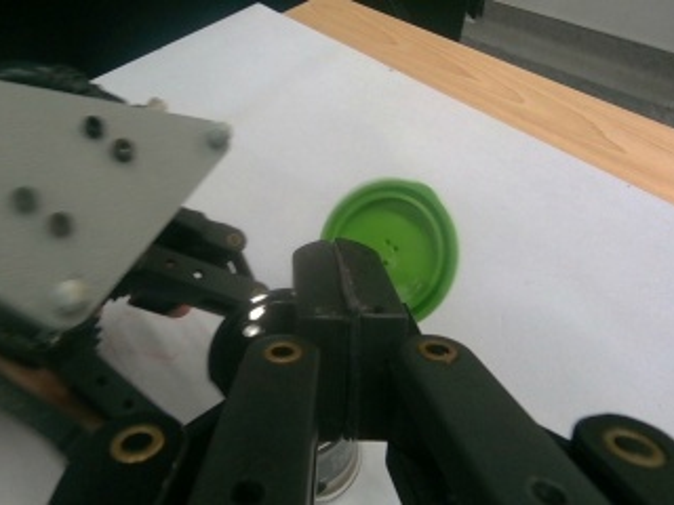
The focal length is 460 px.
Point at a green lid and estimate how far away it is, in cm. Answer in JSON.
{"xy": [397, 238], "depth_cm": 12.7}
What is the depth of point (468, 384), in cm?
7.3
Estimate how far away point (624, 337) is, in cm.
21.8
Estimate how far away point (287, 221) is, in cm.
29.1
